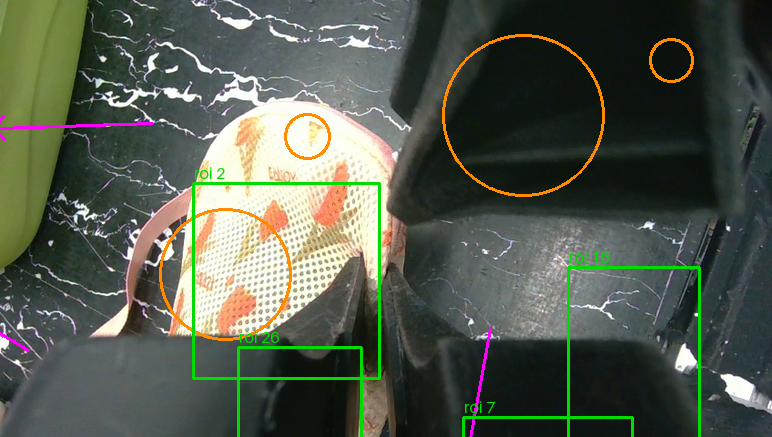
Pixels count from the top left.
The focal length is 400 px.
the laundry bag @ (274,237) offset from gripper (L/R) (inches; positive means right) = -1.9
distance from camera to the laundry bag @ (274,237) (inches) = 7.2
